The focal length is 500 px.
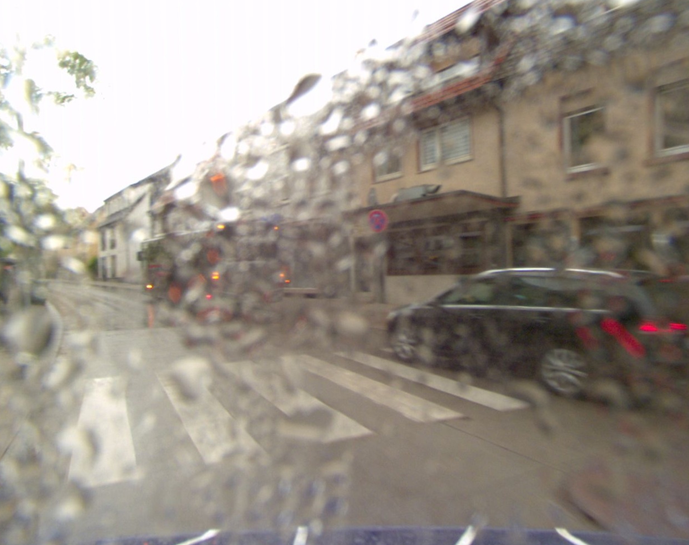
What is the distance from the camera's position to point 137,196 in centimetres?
4431

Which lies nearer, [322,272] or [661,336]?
[661,336]

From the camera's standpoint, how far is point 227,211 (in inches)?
1090

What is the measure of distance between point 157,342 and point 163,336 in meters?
1.16

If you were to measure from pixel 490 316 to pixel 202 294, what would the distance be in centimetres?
1171

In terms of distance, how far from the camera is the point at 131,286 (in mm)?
37333

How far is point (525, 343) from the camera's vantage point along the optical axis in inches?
243

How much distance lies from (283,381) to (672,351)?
4.63m

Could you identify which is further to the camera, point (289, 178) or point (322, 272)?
point (289, 178)

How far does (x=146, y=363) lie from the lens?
8816 mm

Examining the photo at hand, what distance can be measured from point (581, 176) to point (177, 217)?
2802 cm

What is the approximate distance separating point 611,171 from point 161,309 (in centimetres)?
1544

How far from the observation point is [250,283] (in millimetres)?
15918

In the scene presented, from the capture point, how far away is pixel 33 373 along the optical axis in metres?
8.09

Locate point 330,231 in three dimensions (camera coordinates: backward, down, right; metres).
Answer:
(-20.56, -1.66, -0.71)

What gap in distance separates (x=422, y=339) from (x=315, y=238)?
13.1 m

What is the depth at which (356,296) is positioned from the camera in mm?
19175

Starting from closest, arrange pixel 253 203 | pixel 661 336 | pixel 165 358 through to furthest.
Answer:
pixel 661 336, pixel 165 358, pixel 253 203

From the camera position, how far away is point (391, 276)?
56.3 feet

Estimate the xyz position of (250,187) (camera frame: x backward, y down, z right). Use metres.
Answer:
(-25.83, -4.38, -5.06)

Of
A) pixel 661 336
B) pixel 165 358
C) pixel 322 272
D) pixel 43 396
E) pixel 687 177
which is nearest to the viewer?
pixel 661 336

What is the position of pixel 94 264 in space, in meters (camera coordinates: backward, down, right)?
(-54.13, -0.90, -28.31)

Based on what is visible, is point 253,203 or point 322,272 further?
point 253,203
